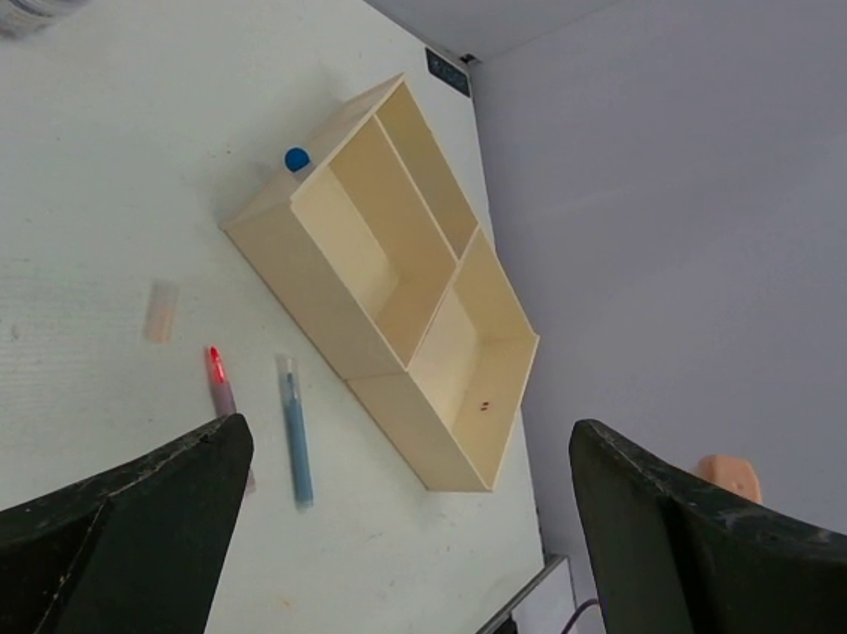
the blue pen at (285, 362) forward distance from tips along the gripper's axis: 21 cm.
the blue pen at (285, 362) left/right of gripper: Left.
